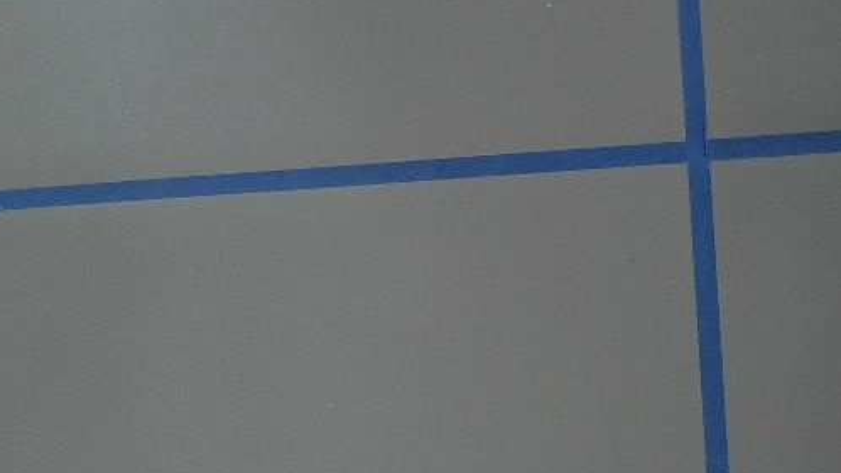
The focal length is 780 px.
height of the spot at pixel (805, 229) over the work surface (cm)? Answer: 0.0 cm
